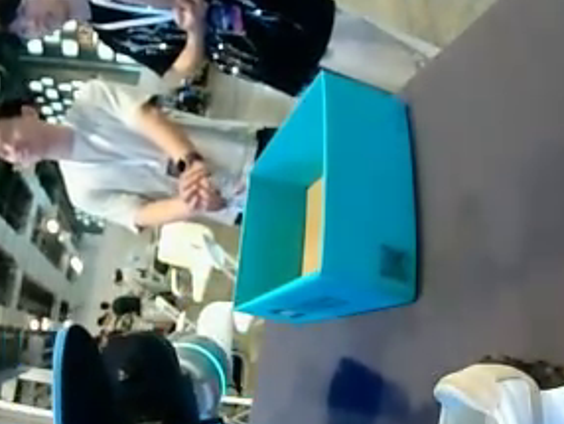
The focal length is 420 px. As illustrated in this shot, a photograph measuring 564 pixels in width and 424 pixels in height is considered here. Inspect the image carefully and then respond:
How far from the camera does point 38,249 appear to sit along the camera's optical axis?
6445 millimetres

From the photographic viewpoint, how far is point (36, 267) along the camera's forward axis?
637.1 cm

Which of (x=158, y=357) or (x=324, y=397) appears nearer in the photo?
(x=158, y=357)

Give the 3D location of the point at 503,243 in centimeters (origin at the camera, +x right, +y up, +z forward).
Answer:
(22.9, -1.6, 38.5)

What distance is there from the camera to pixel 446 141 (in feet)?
1.668

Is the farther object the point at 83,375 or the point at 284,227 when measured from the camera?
the point at 284,227

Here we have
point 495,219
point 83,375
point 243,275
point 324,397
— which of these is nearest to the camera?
point 83,375

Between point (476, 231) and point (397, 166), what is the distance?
0.159m

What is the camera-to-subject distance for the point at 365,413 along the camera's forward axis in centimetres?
51.7

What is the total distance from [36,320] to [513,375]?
751.3 cm

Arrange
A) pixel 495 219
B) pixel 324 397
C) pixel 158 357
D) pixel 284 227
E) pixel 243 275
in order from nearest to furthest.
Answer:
1. pixel 158 357
2. pixel 495 219
3. pixel 324 397
4. pixel 243 275
5. pixel 284 227

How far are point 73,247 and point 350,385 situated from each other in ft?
23.260

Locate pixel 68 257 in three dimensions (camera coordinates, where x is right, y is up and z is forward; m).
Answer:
(-3.729, -0.683, 6.589)

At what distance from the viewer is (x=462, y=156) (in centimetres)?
47.6

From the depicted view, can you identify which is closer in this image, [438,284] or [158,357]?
[158,357]

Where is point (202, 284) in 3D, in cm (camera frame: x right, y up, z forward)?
(-61.1, -55.8, 310.4)

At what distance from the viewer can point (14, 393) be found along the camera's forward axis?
5.322 meters

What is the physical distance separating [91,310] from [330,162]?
22.089ft

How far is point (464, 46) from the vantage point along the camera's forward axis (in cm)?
49.3

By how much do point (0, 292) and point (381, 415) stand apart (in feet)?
24.624

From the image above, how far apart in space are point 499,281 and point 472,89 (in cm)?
23.6

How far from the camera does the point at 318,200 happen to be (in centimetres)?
84.9

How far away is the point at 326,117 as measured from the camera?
53.6cm
